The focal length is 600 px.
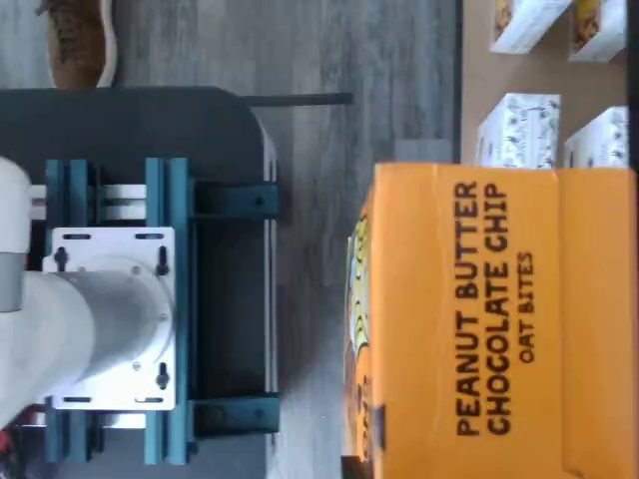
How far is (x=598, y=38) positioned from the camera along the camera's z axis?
88.3 cm

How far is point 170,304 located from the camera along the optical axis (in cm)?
61.6

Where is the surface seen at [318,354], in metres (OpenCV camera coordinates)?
(-0.017, 0.175, 1.008)

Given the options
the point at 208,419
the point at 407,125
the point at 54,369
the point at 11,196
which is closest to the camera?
the point at 11,196

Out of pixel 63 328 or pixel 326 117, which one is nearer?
pixel 63 328

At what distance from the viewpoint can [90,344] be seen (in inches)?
18.16

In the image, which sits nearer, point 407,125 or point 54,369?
point 54,369

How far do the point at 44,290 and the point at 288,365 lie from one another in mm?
628

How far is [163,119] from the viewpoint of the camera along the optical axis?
0.70 metres

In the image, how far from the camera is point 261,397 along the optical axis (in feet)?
2.16

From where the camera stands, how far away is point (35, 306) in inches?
15.54

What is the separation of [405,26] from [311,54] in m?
0.17

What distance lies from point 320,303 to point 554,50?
54.8 cm

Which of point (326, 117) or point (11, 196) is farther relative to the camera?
point (326, 117)

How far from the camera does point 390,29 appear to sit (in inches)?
40.51

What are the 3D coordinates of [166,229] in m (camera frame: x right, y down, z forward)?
(-0.167, -0.022, 0.621)

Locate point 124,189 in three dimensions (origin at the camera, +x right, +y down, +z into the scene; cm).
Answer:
(-22.9, -6.9, 68.0)

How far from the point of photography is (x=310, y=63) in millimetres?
1033

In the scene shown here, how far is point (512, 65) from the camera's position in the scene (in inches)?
37.23

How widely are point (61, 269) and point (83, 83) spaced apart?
50.6 centimetres

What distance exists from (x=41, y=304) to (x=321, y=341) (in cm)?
64.2

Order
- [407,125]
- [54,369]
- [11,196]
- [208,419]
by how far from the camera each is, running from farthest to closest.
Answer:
[407,125] > [208,419] > [54,369] > [11,196]

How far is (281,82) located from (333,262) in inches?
12.71
